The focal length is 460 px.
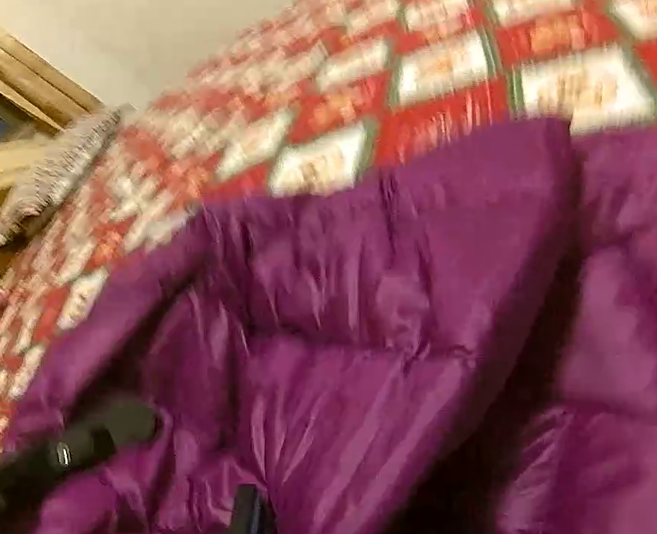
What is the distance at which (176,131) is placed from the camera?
741 millimetres

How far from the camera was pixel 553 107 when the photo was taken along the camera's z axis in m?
0.220

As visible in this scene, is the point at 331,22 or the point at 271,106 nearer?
the point at 271,106

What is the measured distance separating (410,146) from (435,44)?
0.505 feet

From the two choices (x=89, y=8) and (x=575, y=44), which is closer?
(x=575, y=44)

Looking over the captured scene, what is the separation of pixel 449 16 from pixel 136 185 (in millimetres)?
502

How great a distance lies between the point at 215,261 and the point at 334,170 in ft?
0.507

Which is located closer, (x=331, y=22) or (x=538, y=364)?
(x=538, y=364)

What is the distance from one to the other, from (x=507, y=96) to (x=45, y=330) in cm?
59.8

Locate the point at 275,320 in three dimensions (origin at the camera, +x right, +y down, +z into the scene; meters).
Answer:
(-0.018, 0.018, 0.155)

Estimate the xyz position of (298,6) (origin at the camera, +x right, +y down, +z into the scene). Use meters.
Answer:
(-0.051, -0.612, 0.952)

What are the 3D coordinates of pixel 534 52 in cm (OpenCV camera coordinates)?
(13.8, -15.1, 26.7)

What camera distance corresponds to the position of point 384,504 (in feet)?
0.270

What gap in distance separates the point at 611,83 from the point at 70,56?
7.762 feet

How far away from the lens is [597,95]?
20.7 centimetres

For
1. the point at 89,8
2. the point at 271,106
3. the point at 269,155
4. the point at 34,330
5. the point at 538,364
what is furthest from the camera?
the point at 89,8

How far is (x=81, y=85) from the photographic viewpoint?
66.12 inches

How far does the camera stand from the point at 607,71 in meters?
0.216

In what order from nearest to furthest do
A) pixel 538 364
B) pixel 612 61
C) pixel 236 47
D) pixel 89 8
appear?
pixel 538 364 → pixel 612 61 → pixel 236 47 → pixel 89 8

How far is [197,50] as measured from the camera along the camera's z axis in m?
1.912

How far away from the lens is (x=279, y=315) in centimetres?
15.4

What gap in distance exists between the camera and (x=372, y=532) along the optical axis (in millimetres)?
80

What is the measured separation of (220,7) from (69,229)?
139.0 cm
